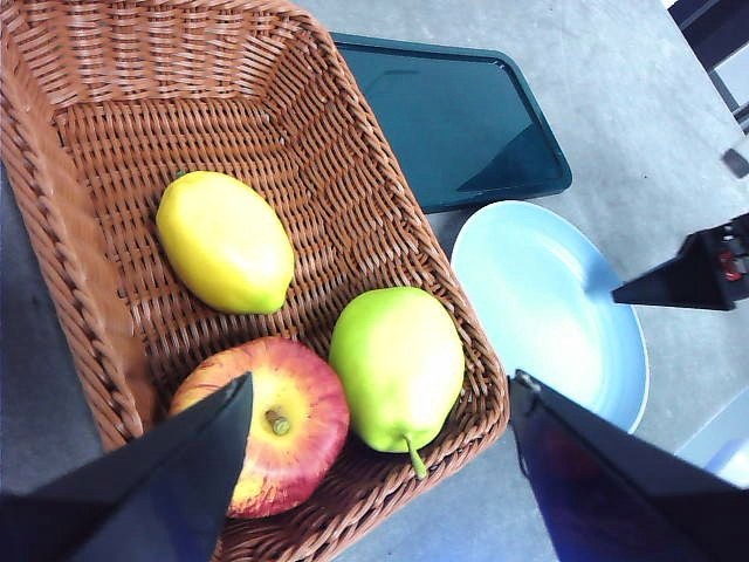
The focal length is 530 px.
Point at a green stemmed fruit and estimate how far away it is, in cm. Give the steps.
Position in the image: (399, 363)
Edge pixels: (330, 344), (458, 400)
Size in the image = √((458 - 330)² + (400 - 344)²) = 140 px
Real size ≈ 6.9 cm
Distance = focal length × real size / size in the image = 530 × 6.9 / 140 = 26.1 cm
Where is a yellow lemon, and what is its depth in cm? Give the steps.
Position in the image: (226, 240)
Edge pixels: (168, 186), (284, 303)
Size in the image = √((284 - 168)² + (303 - 186)²) = 165 px
Real size ≈ 8.0 cm
Distance = focal length × real size / size in the image = 530 × 8.0 / 165 = 25.7 cm
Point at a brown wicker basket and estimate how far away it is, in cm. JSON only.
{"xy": [351, 212], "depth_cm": 33.5}
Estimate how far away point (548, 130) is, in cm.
54.4
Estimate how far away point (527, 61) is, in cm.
59.3
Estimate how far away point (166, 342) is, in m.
0.267
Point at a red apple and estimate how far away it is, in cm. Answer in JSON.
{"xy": [275, 420], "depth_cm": 21.3}
